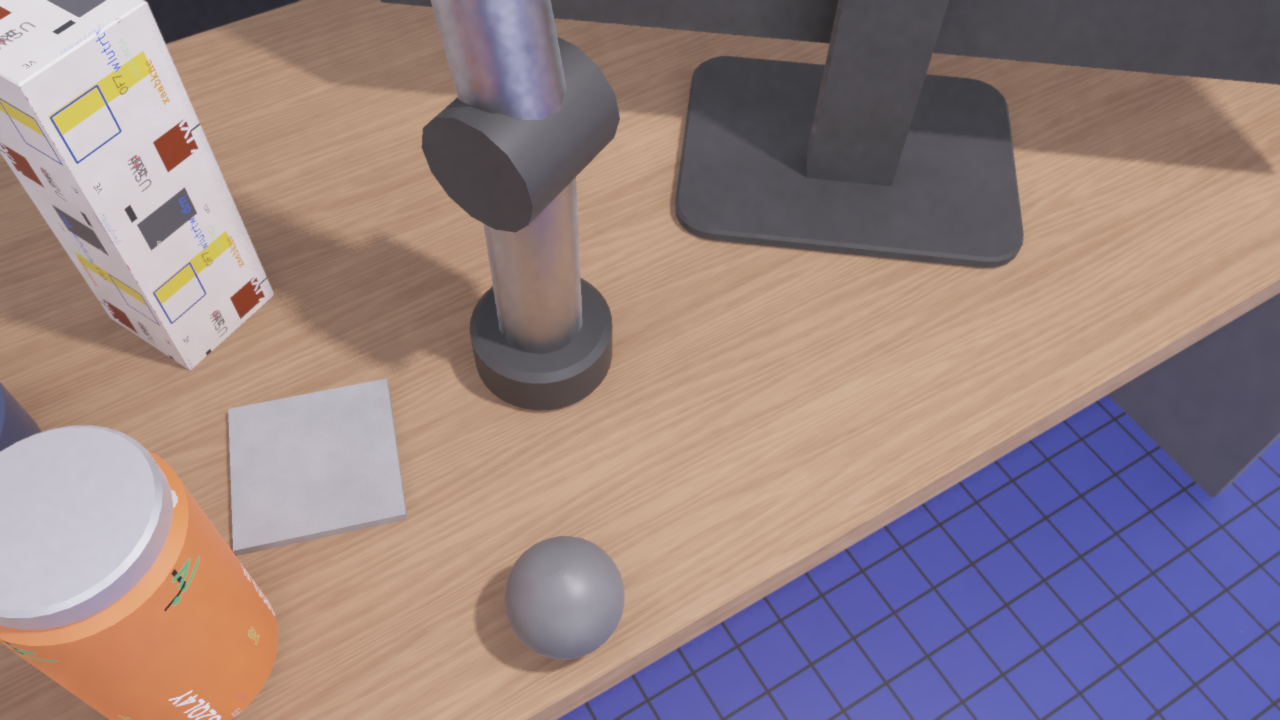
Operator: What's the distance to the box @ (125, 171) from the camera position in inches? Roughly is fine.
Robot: 19 inches
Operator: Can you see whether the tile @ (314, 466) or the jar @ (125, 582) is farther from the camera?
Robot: The tile
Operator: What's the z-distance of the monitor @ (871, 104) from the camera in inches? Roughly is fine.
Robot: 24 inches
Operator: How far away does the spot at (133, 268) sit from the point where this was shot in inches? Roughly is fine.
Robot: 20 inches
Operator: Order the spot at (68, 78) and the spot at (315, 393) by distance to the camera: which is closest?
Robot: The spot at (68, 78)
